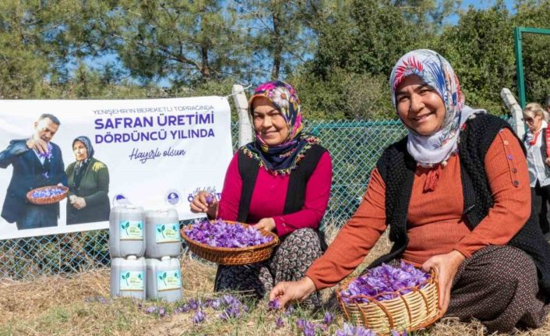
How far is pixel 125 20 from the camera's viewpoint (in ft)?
45.6

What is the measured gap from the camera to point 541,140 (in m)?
6.46

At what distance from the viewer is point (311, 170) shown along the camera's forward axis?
359 centimetres

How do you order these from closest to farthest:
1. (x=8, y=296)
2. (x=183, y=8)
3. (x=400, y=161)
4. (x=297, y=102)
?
(x=400, y=161) → (x=297, y=102) → (x=8, y=296) → (x=183, y=8)

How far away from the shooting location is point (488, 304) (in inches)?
104

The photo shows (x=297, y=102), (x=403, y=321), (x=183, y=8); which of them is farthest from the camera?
(x=183, y=8)

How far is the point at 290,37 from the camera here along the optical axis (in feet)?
52.5

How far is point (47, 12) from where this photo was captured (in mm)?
12586

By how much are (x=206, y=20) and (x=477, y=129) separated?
11.9 m

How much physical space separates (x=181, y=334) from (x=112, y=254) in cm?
182

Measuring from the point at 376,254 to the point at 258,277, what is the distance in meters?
2.45

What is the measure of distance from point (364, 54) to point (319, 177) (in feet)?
34.5

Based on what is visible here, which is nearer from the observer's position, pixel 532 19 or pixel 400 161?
pixel 400 161

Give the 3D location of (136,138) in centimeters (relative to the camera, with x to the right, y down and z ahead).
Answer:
(-116, -25, 509)

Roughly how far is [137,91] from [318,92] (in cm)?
415

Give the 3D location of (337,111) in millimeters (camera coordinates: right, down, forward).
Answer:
(1209, -1081, 11711)

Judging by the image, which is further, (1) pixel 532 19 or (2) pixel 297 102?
(1) pixel 532 19

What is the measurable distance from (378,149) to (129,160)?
3.06 m

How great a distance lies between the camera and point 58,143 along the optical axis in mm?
4891

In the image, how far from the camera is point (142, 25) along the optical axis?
14.0 m

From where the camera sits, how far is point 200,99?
5320 mm

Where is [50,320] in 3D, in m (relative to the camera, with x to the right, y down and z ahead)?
(-1.05, 0.71, 2.83)
